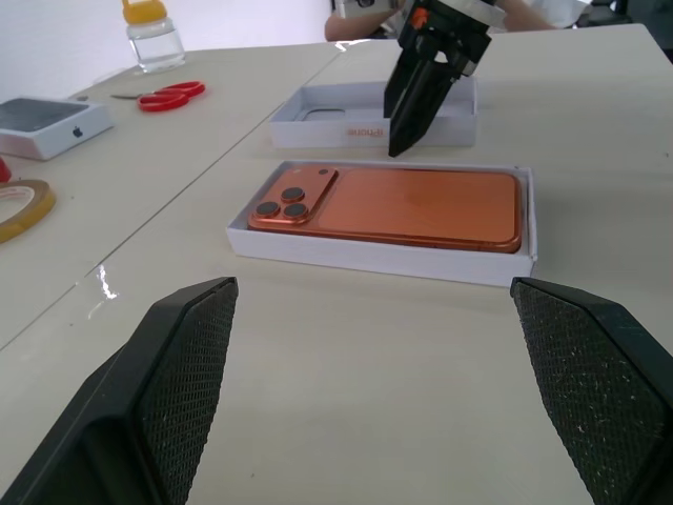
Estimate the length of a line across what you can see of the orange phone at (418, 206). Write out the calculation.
Physical size ≈ 15.4 cm
Endpoints: (263, 195), (520, 214)
Size in the image = sqrt((520 - 263)^2 + (214 - 195)^2) = 258 px
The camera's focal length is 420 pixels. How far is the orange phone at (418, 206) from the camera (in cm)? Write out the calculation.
Distance = focal length * physical size / size in the image = 420 * 15.4 / 258 = 25.1 cm
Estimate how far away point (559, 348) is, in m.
0.081
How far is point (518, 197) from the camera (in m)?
0.234
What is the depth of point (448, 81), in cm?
28.2
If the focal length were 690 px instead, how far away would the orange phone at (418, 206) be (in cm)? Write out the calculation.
Distance = focal length * physical size / size in the image = 690 * 15.4 / 258 = 41.2 cm
